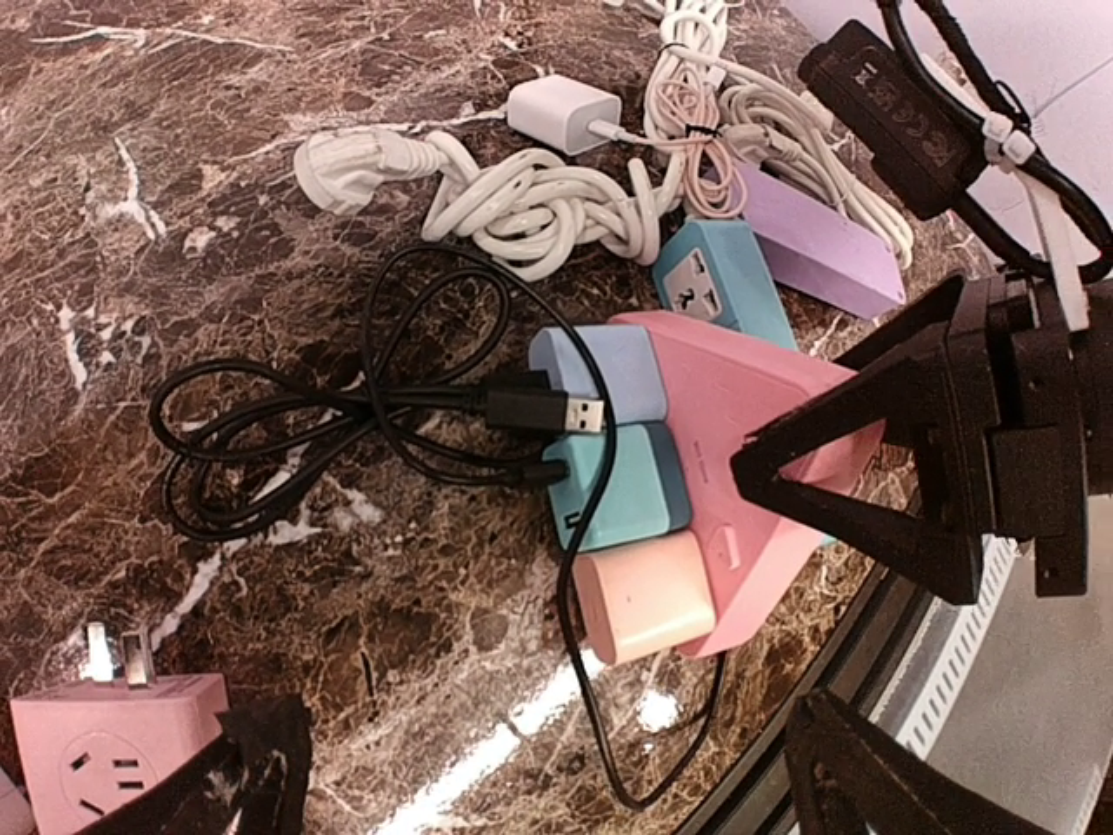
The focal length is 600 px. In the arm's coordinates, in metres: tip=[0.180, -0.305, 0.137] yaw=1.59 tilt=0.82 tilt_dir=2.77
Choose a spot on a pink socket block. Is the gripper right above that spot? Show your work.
Pink socket block: at (733, 381)
Where the gripper would land: (423, 671)
Gap right in the image ≈ 0.082 m
Gap up in the image ≈ 0.091 m
Image right, in the arm's axes = (cos(yaw), sin(yaw)) = (cos(1.59), sin(1.59)) = (-0.019, 1.000)
Image up, in the arm's axes = (-sin(yaw), cos(yaw)) = (-1.000, -0.019)
Move = gap right · image right + gap up · image up = 0.082 · (-0.019, 1.000) + 0.091 · (-1.000, -0.019) = (-0.093, 0.080) m
New position = tip + move = (0.180, -0.305) + (-0.093, 0.080) = (0.087, -0.225) m
Length of the move = √((-0.093)² + 0.080²) = 0.123 m
Lined up (within 0.02 m)? 0.123 ≥ 0.02, so no
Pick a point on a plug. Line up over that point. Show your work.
Plug: at (550, 108)
Where the gripper would land: (423, 671)
Gap right in the image ≈ 0.041 m
Gap up in the image ≈ 0.249 m
Image right, in the arm's axes = (cos(yaw), sin(yaw)) = (cos(1.59), sin(1.59)) = (-0.019, 1.000)
Image up, in the arm's axes = (-sin(yaw), cos(yaw)) = (-1.000, -0.019)
Move = gap right · image right + gap up · image up = 0.041 · (-0.019, 1.000) + 0.249 · (-1.000, -0.019) = (-0.250, 0.036) m
New position = tip + move = (0.180, -0.305) + (-0.250, 0.036) = (-0.070, -0.269) m
Length of the move = √((-0.250)² + 0.036²) = 0.253 m
Lined up already (within 0.02 m)? 0.253 ≥ 0.02, so no
